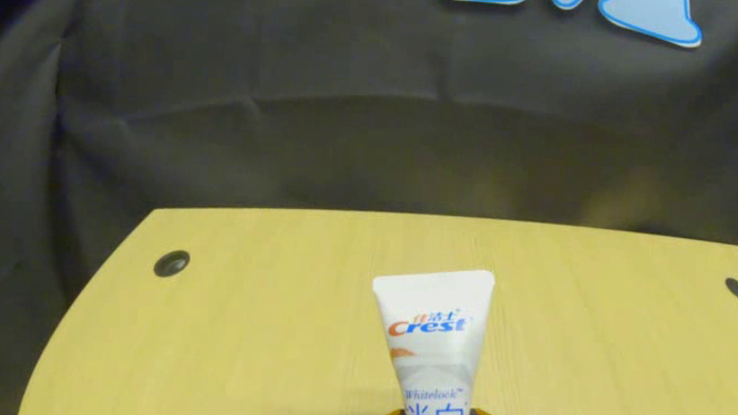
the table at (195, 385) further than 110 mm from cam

yes

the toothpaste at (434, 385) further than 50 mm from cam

yes

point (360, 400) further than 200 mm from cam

yes

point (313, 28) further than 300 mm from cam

yes

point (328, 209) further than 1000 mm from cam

no

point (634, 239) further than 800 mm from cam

no

